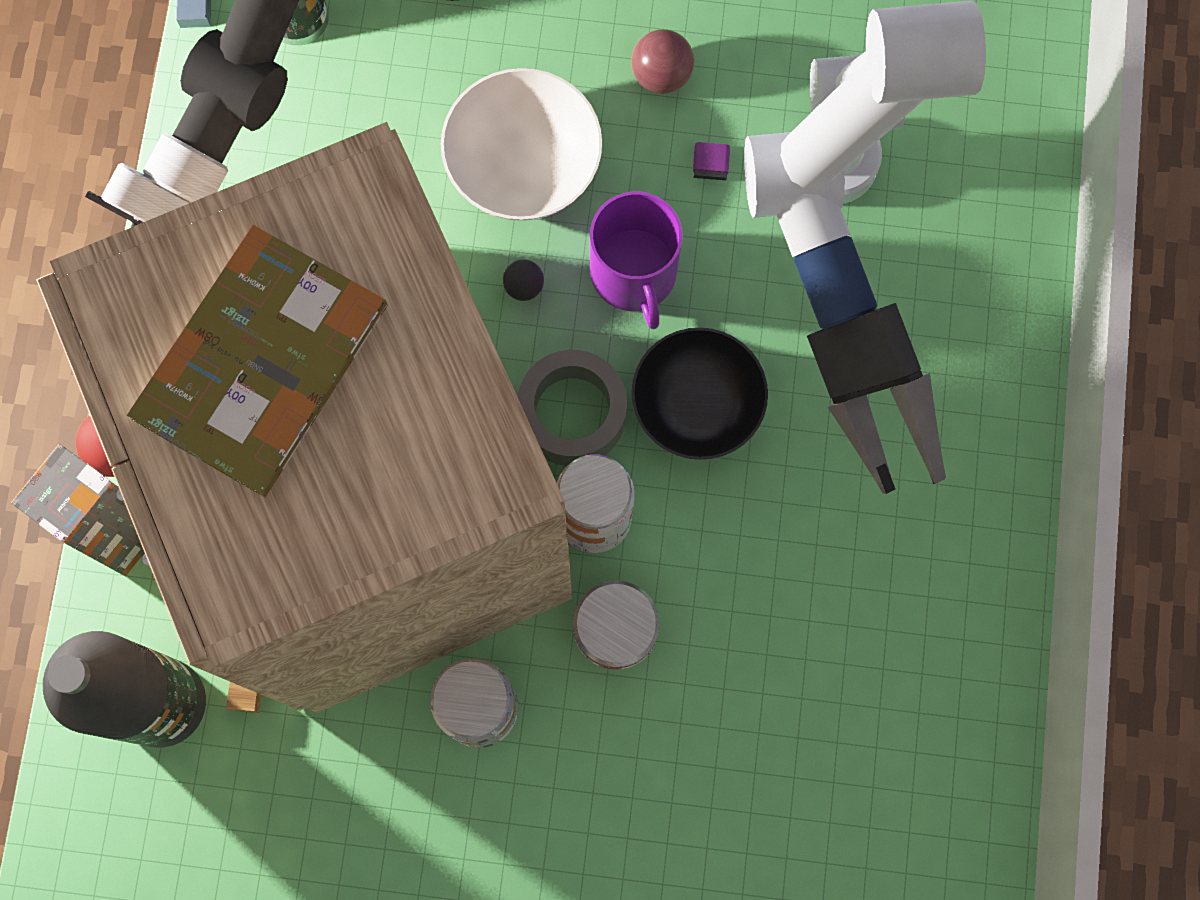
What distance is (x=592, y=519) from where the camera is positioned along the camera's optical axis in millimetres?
1575

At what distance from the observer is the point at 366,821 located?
1649 millimetres

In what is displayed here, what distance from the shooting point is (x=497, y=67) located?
1823mm

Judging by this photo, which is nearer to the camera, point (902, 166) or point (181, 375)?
point (181, 375)

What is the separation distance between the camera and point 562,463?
171.9cm

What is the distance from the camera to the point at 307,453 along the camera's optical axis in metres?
1.244

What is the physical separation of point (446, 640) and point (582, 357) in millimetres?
321

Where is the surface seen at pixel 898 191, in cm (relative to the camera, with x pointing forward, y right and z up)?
(179.4, 31.6, 27.4)

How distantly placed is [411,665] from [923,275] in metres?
0.665

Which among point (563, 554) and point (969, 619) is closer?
point (563, 554)

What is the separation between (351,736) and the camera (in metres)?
1.666

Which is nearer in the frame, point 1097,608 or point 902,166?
point 1097,608

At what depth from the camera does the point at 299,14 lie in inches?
69.46

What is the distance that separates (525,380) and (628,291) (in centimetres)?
13.7

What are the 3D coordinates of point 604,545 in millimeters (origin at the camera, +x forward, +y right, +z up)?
(1666, 4, -94)

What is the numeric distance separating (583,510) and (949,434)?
412 millimetres

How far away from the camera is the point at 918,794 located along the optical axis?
1657mm
